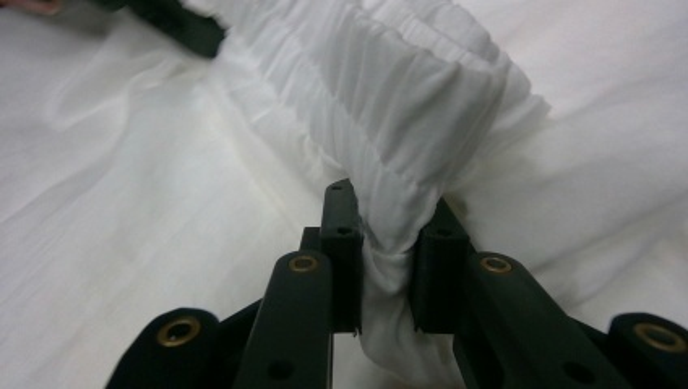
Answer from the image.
* **the spot at (445,208) camera distance (centimeters):** 8.8
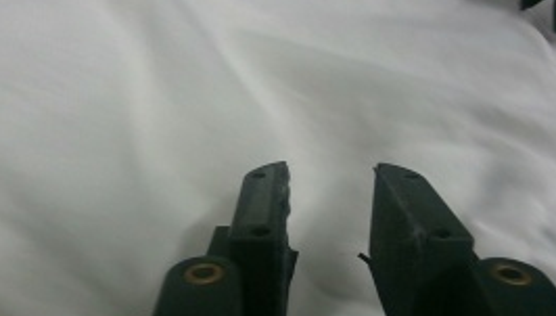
* **the spot at (467,26) camera distance (centimeters):** 25.6
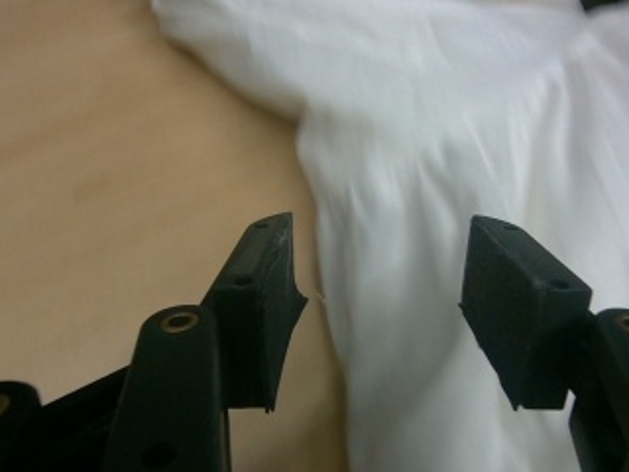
* **the spot at (256,130) camera distance (centimeters):** 20.2
